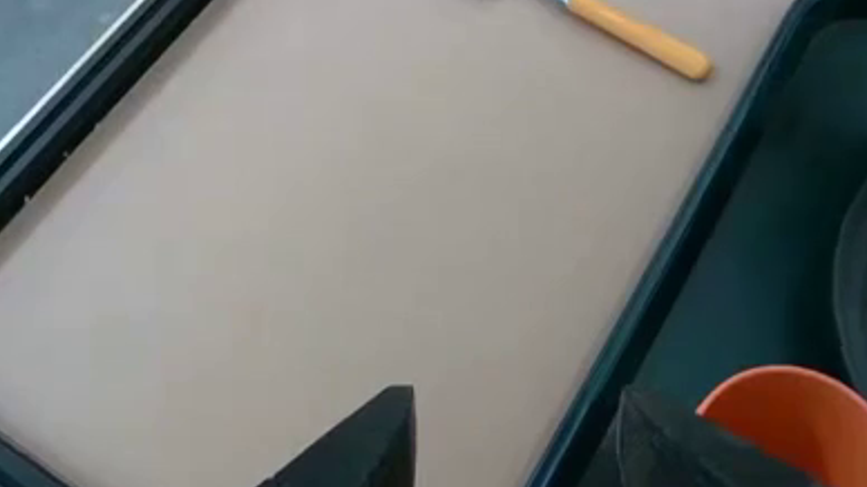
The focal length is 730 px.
Vertically, in the gripper's view, how far is the spoon at 635,34 from the jaws' center line?
Answer: up: 53 millimeters
